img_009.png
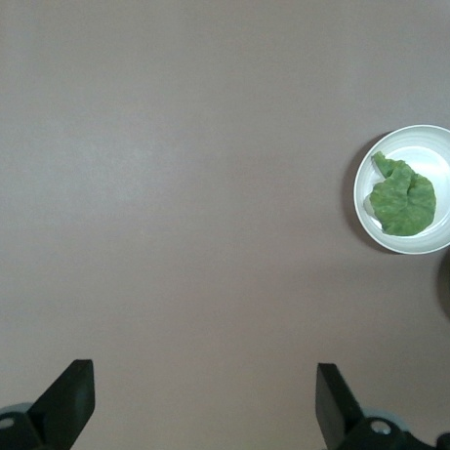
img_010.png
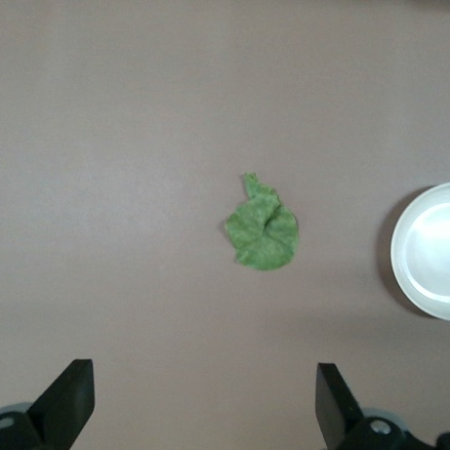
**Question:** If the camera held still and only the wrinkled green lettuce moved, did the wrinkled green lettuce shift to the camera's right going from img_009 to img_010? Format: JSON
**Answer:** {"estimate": "no"}

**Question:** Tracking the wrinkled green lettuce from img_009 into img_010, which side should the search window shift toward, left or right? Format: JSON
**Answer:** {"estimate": "left"}

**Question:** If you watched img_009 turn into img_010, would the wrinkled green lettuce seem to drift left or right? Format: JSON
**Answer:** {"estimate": "left"}

